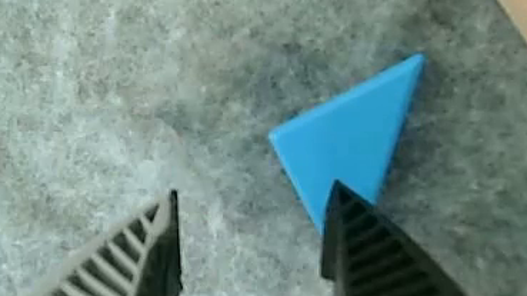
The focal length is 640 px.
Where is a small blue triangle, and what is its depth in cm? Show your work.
Pixel: (346, 139)
Endpoints: (344, 93), (385, 173)
Size in pixels = √((385 - 344)² + (173 - 93)²) = 90 px
Physical size ≈ 1.8 cm
Depth = focal length × physical size / size in pixels = 640 × 1.8 / 90 = 12.8 cm
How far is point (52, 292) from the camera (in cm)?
9.7
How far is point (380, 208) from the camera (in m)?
0.14
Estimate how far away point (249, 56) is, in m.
0.14
